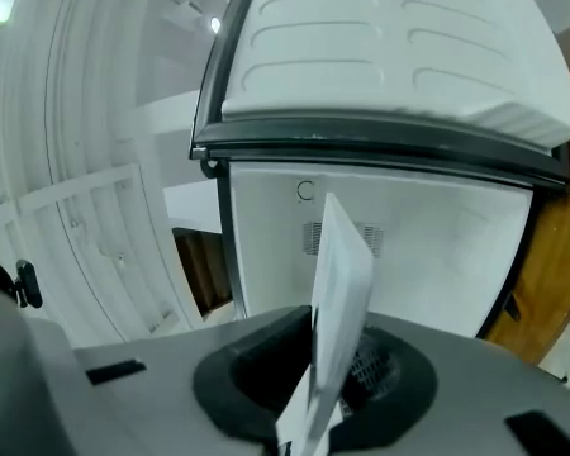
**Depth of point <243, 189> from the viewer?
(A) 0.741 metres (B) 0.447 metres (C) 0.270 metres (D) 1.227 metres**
(C)

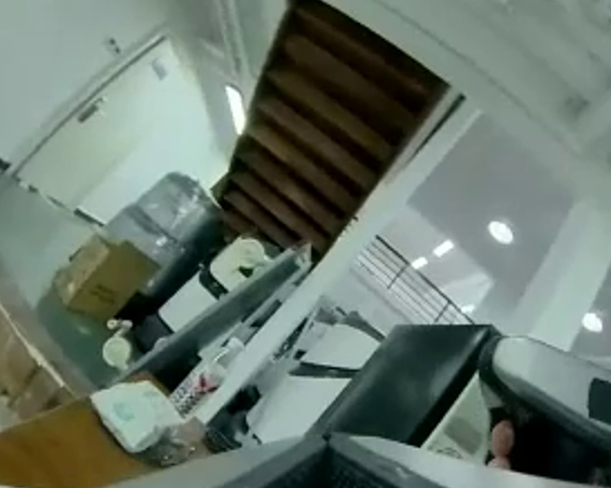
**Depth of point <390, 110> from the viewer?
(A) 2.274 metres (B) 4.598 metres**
(A)

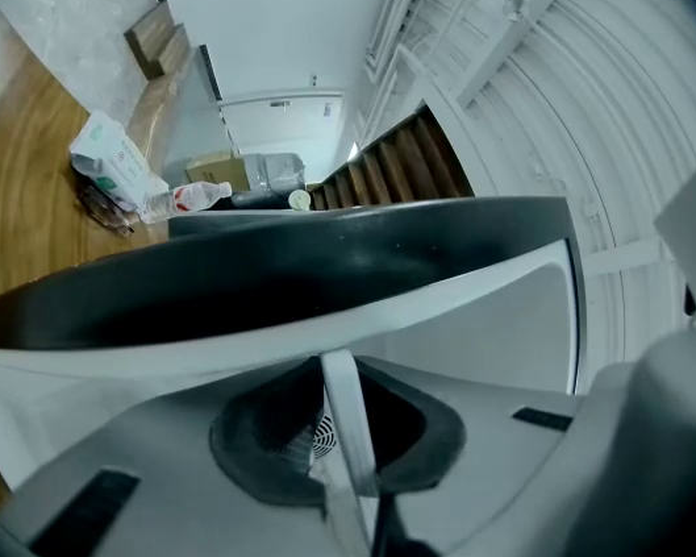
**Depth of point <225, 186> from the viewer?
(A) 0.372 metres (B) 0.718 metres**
(A)

